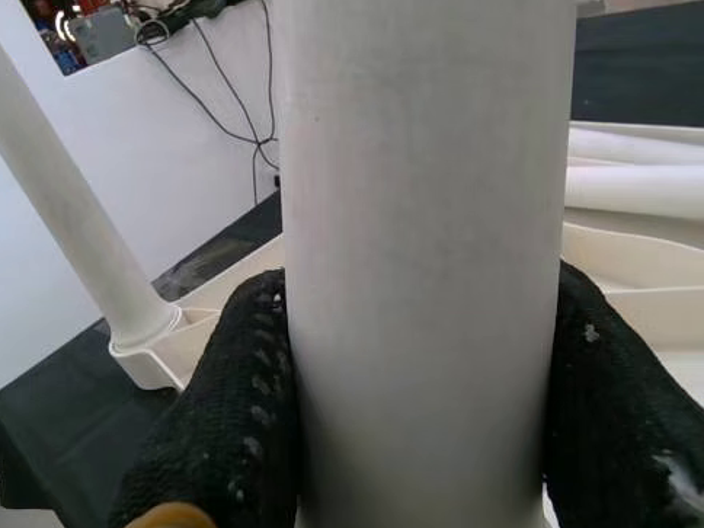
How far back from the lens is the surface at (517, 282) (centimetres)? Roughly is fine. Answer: about 7 centimetres
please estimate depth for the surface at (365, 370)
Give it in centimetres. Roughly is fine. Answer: about 7 centimetres
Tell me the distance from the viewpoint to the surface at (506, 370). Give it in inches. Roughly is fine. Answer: about 3 inches
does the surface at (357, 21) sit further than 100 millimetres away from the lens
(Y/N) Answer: N
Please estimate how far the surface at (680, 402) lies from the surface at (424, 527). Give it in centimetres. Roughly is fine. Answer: about 3 centimetres
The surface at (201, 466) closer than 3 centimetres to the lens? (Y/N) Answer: N
